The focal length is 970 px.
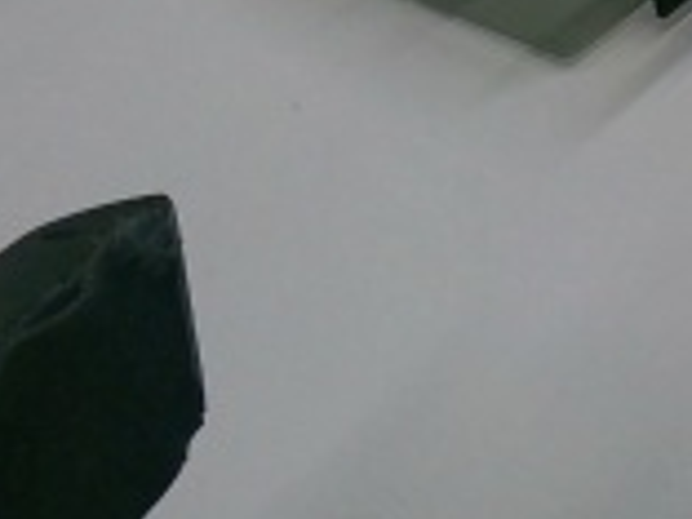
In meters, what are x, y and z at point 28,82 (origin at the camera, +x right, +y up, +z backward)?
(-0.087, 0.050, -0.303)

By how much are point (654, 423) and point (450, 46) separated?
131mm

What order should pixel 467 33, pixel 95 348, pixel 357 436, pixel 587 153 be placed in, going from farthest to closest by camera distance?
pixel 467 33 > pixel 587 153 > pixel 357 436 > pixel 95 348

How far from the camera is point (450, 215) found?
0.21 metres

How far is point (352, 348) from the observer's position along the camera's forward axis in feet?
0.63

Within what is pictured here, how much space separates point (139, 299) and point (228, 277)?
0.429 ft

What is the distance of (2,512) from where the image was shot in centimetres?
7.1

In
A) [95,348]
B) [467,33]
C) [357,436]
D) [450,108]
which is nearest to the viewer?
[95,348]

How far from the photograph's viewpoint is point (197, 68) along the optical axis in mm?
282

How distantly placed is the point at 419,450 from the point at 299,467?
0.02 m

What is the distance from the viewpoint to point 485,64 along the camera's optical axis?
243mm

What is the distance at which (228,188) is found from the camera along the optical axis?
0.24m

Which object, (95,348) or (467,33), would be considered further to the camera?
(467,33)

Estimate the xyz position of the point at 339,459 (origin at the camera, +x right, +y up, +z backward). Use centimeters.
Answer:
(0.0, -3.5, -17.3)

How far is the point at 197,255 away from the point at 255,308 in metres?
0.03

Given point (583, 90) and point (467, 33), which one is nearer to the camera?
point (583, 90)

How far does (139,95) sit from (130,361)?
206 mm

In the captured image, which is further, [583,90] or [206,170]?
[206,170]

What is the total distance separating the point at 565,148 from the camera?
0.21 meters

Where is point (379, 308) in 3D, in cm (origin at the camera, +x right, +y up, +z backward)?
(0.7, -1.0, -19.6)

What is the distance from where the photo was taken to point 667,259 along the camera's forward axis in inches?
7.07

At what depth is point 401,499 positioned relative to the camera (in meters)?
0.16

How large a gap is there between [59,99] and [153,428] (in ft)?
0.72
